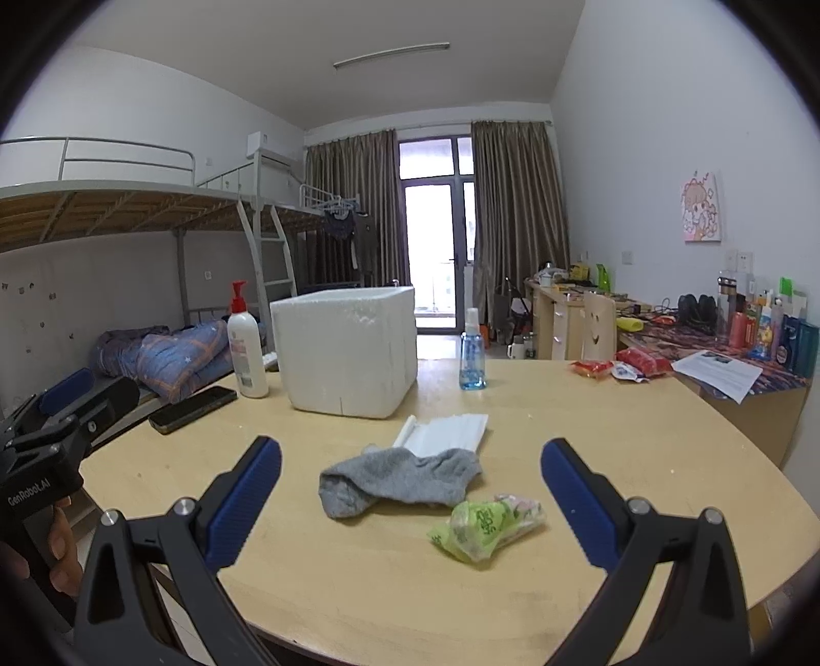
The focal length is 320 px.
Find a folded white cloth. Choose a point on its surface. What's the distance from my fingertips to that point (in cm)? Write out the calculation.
Where the fingertips would meet: pixel (413, 435), depth ≈ 12.9 cm
Folded white cloth: pixel (446, 434), depth ≈ 34.3 cm
Ahead = object depth − fingertip depth = 34.3 − 12.9 = 21.4 cm
Right of the fingertips ≈ 3.9 cm
Down from the fingertips ≈ 5.9 cm
Total distance = √(ahead² + right² + down²) = √(21.4² + 3.9² + 5.9²) = 22.5 cm
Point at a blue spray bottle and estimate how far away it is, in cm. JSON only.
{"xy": [473, 354], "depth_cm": 48.5}
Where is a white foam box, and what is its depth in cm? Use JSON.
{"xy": [349, 354], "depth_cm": 39.4}
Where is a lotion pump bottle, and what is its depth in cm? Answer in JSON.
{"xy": [245, 354], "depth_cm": 46.2}
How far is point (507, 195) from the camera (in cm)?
324.3
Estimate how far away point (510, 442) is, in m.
0.340
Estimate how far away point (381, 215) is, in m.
3.654
